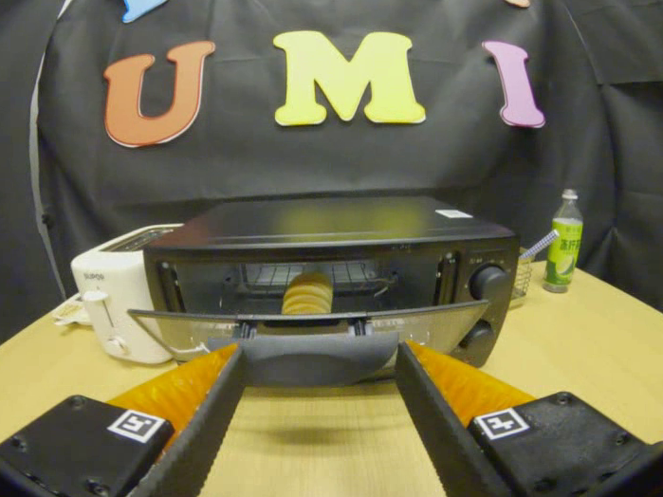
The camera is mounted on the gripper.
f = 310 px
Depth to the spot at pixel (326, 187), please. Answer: 63.9 cm
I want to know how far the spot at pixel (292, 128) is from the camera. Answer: 61.6 cm
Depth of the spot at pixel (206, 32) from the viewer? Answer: 54.5 cm
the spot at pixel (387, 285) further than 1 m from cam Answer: no
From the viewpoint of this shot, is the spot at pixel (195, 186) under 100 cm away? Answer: yes
